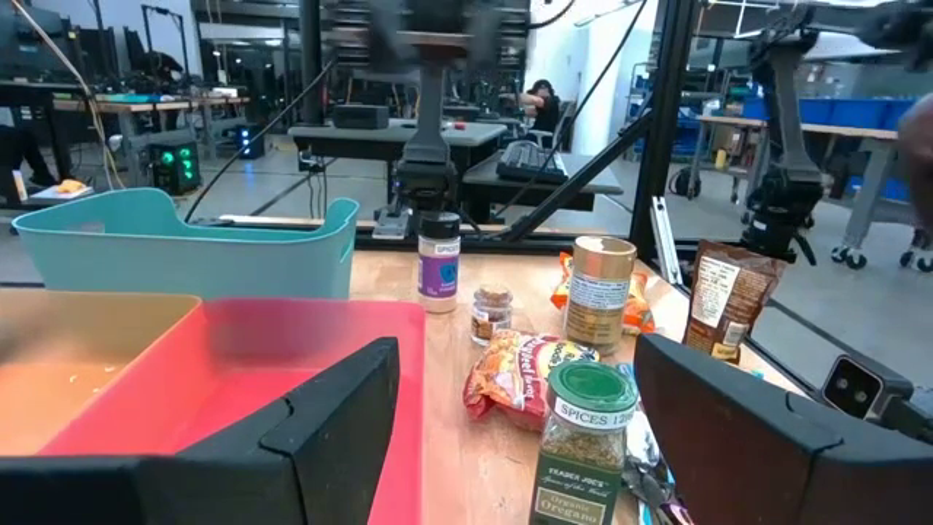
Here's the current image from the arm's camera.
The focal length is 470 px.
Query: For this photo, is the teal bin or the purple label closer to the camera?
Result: teal bin
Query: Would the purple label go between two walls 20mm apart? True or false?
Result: False.
